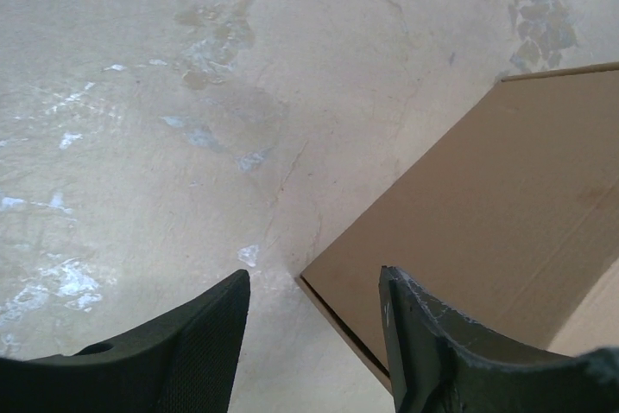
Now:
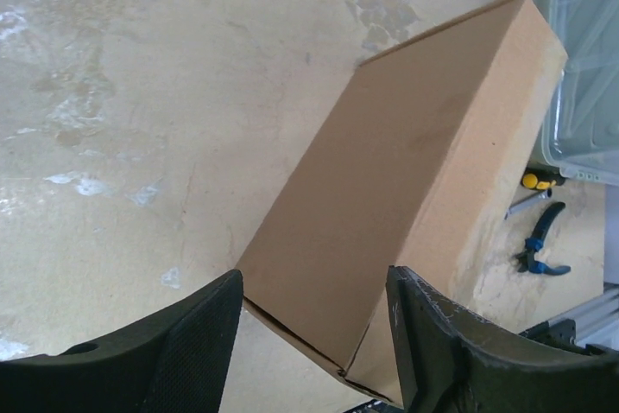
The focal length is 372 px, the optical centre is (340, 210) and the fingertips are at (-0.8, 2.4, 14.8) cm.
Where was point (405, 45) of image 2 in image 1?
[574, 72]
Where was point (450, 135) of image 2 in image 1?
out of view
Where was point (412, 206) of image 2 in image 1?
[583, 276]
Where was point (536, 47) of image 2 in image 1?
out of view
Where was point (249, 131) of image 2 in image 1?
[370, 121]
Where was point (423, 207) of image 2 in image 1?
[600, 283]
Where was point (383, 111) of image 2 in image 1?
[538, 143]
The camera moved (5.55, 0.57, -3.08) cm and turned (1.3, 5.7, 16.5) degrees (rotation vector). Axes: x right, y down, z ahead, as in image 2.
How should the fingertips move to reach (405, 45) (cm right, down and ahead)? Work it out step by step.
Match in image 1: (574, 72)
Lens distortion: small
Without the rotation = (574, 72) rotated by (-1.3, -5.7, -16.5) degrees = (480, 36)
Parallax in x = 480 - 405 = 75 px
Pixels from centre = 480 - 340 = 140 px
Depth = (focal length * move right - pixels from centre * move ahead) / parallax = (372 * 5.55 - 140 * (-3.08)) / 75 = (2064.6 - (-431.2)) / 75 = 2495.8 / 75 = 33.3 cm
Right of the camera = (x - centre x) * depth / focal length = (405 - 340) * 33.3 / 372 = 5.8 cm
Down from the camera = (y - centre y) * depth / focal length = (45 - 210) * 33.3 / 372 = -14.8 cm
From the fingertips = (right, down, depth) - fingertips = (5.8, -14.8, 33.3) - (-0.8, 2.4, 14.8) = (6.6, -17.2, 18.5) cm
If I closed now, would that point be between the fingertips? no
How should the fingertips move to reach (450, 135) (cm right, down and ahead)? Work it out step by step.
Match in image 1: out of view, so can't triangulate
Depth ~ 21.1 cm
Right of the camera = (x - centre x) * depth / focal length = (450 - 340) * 21.1 / 372 = 6.2 cm
Down from the camera = (y - centre y) * depth / focal length = (135 - 210) * 21.1 / 372 = -4.3 cm
From the fingertips = (right, down, depth) - fingertips = (6.2, -4.3, 21.1) - (-0.8, 2.4, 14.8) = (7.0, -6.7, 6.3) cm
If I closed now, would that point be between the fingertips? no
